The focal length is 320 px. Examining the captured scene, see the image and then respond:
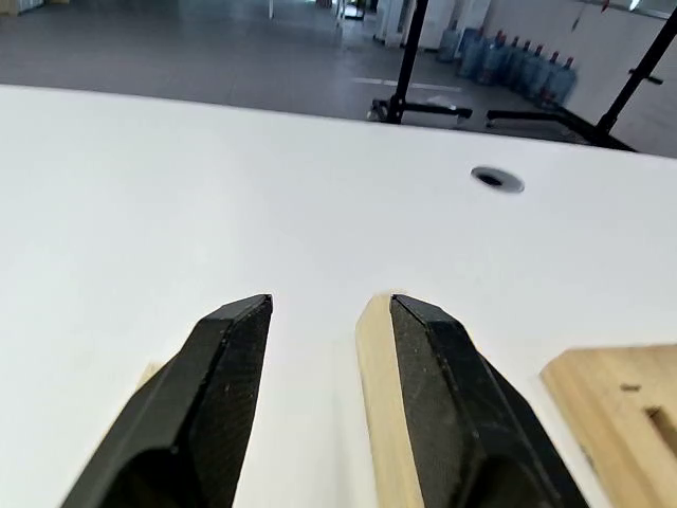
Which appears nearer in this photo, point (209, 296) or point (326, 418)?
point (326, 418)

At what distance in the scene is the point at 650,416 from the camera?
6.00 inches

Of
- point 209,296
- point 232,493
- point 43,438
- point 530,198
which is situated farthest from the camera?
point 530,198

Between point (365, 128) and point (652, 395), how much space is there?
385mm

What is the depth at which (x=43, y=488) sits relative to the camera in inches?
4.74

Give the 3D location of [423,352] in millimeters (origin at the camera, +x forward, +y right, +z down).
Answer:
(71, 19, 17)

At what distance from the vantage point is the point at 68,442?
13.3cm

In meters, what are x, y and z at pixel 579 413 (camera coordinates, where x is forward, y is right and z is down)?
(0.156, 0.117, 0.066)

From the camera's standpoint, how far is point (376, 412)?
15.1cm

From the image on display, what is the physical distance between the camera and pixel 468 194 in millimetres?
336

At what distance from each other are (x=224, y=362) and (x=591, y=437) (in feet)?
0.57

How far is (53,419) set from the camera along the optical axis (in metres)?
0.14

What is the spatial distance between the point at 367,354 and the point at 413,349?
0.307 ft

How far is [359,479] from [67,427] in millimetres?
128

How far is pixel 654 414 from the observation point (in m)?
0.15

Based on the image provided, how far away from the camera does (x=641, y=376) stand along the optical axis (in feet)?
0.53

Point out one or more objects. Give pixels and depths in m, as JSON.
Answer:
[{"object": "pale strip", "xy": [379, 422], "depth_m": 0.147}]

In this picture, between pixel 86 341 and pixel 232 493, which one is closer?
pixel 232 493
